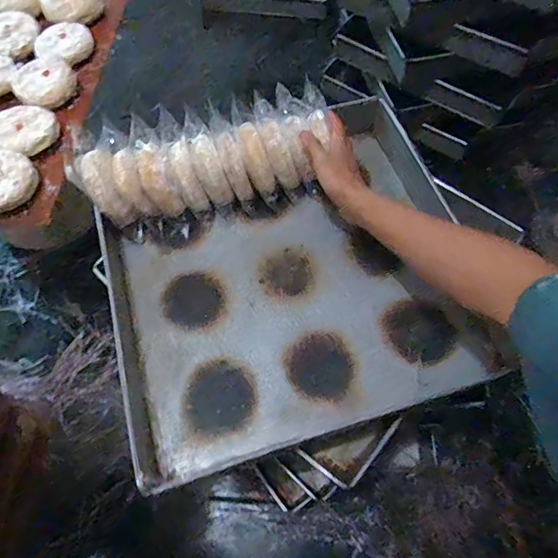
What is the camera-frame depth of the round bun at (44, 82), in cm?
67.0
